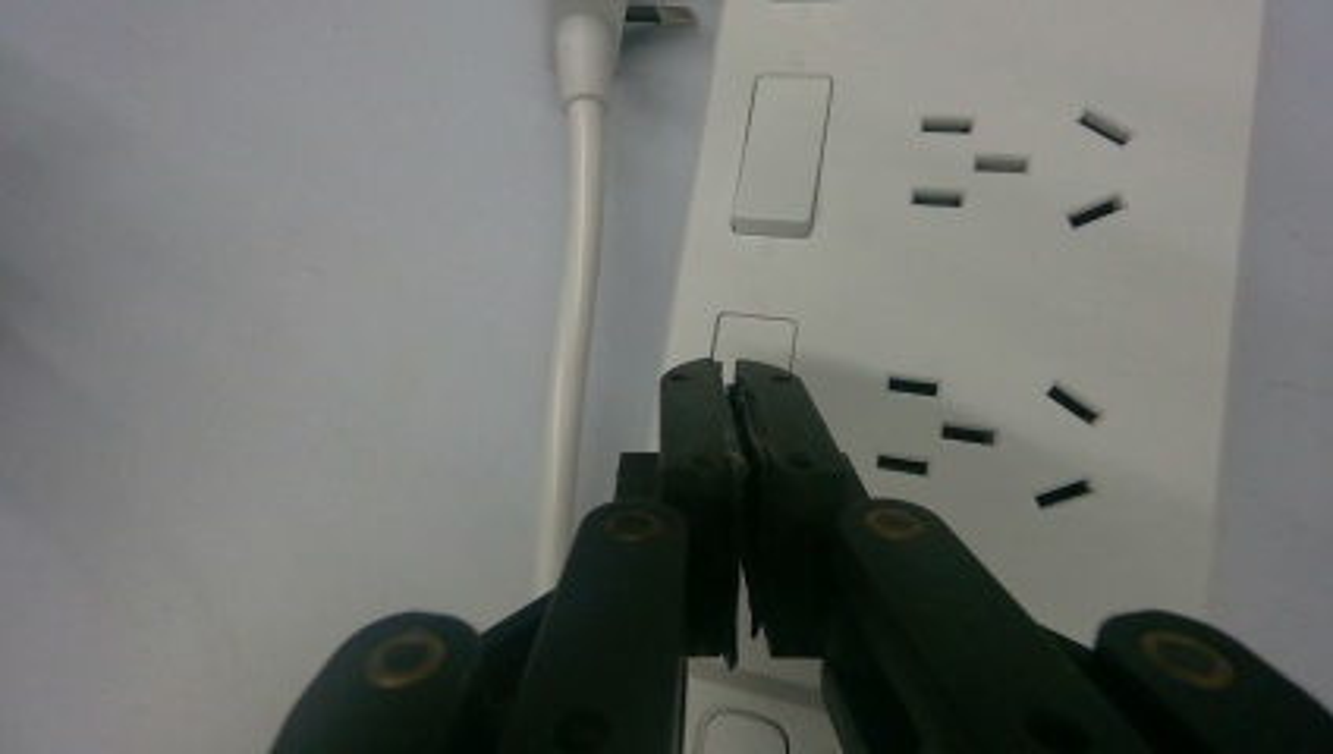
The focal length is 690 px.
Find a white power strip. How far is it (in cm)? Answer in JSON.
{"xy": [982, 271], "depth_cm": 10.9}
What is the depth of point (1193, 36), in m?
0.105
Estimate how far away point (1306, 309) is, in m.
0.116
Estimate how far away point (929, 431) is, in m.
0.108
